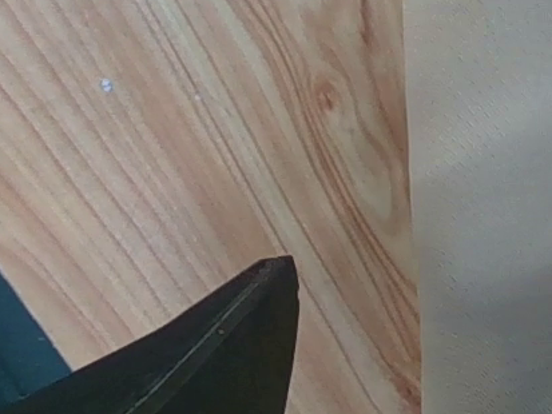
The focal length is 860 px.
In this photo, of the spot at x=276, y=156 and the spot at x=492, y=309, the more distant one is the spot at x=276, y=156.
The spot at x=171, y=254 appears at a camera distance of 18 centimeters.
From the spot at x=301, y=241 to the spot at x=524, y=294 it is 5 centimeters.
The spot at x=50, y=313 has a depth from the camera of 19 centimeters.
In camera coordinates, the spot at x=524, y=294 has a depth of 15 centimeters.
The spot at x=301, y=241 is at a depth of 18 centimeters.
